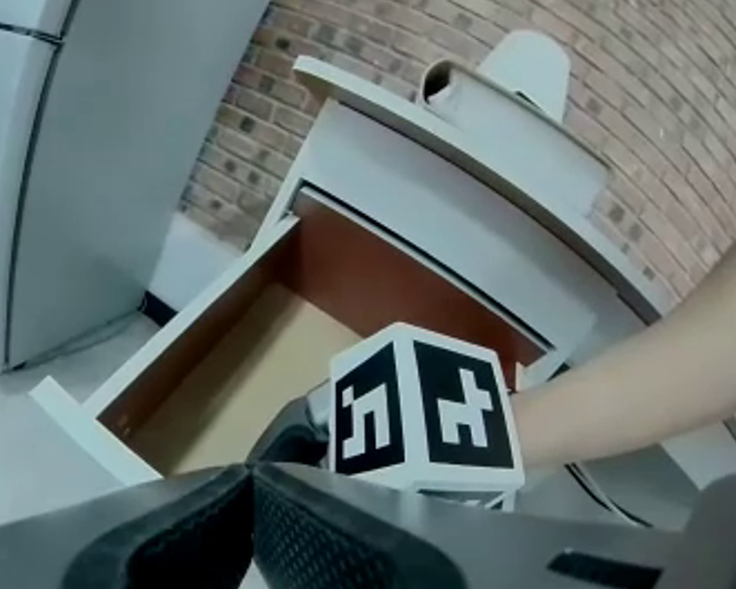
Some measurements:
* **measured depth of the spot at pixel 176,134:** 0.636 m
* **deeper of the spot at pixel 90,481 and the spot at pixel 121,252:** the spot at pixel 121,252
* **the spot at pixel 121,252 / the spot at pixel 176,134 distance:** 0.322 m
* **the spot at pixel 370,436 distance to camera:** 0.139 m
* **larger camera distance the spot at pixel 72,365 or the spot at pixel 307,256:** the spot at pixel 72,365
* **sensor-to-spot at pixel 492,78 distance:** 0.599 m
